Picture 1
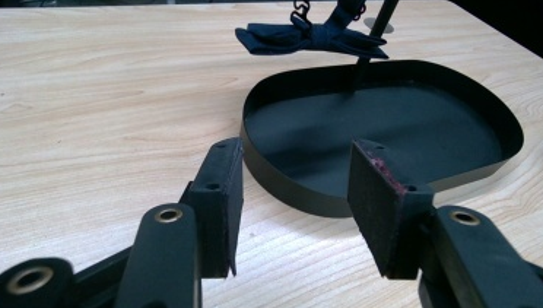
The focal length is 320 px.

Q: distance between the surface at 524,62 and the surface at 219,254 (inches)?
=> 24.4
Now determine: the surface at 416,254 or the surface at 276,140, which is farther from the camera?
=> surface at 276,140
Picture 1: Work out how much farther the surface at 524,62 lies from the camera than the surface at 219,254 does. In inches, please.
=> 16.8
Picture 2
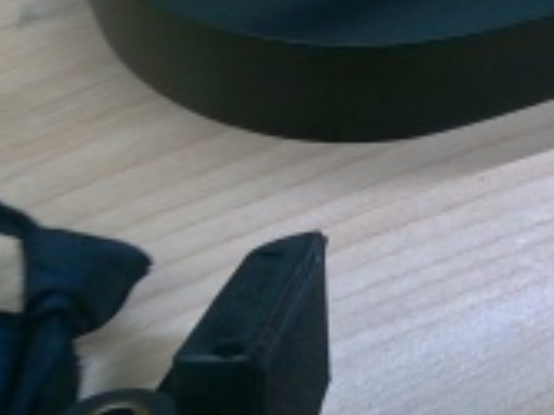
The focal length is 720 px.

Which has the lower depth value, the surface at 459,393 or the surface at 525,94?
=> surface at 459,393
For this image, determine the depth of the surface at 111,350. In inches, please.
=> 5.9
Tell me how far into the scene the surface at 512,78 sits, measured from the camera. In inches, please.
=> 6.6
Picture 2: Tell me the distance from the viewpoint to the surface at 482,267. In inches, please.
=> 5.9
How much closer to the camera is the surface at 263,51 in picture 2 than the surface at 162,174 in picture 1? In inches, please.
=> 3.5
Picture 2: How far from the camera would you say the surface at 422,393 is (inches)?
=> 5.3
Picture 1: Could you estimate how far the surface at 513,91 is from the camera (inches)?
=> 17.2
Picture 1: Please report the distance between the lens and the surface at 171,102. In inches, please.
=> 11.8
